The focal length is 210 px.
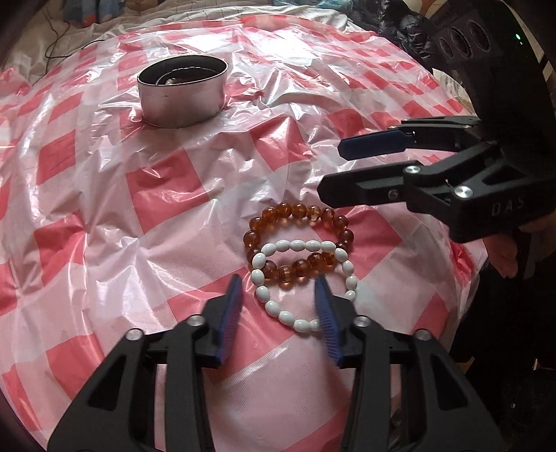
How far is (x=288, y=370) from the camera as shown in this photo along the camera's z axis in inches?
3.79

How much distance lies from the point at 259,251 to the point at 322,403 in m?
0.102

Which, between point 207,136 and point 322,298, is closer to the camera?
point 322,298

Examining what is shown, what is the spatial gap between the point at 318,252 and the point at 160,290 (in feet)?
0.338

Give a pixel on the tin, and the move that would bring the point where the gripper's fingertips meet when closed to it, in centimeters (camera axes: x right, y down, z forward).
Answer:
[182,92], offset (-8.2, -15.3, 1.9)

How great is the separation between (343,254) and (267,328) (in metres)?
0.067

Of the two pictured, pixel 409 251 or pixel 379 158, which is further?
pixel 379 158

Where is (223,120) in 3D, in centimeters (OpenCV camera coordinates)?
(-5.1, -10.3, 18.5)

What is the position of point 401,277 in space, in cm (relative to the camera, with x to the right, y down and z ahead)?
(9.6, 3.9, 14.1)

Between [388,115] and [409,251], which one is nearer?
[409,251]

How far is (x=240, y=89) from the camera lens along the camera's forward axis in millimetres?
219

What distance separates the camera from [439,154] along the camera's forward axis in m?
0.252

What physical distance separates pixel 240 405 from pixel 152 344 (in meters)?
0.054

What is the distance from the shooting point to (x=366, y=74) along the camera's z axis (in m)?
0.332

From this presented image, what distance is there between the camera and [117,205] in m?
0.130

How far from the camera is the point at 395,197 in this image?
0.083 meters

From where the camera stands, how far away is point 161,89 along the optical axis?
0.139m

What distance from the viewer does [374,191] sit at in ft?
0.286
